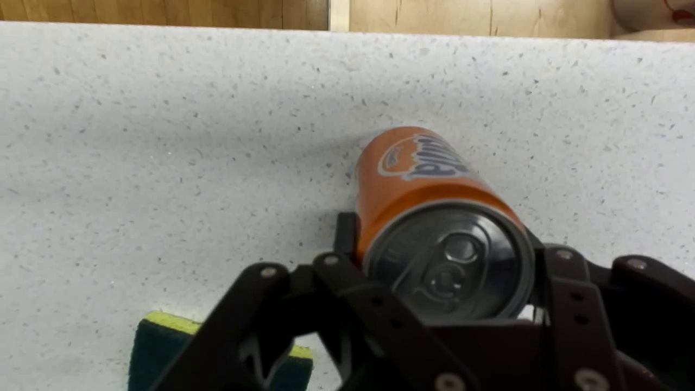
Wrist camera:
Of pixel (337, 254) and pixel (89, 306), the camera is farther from pixel (89, 306).
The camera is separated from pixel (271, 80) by 20.3 cm.
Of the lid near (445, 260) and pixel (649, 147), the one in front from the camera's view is the lid near (445, 260).
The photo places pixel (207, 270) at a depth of 24.2 cm.
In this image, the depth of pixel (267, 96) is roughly 20.6 cm.
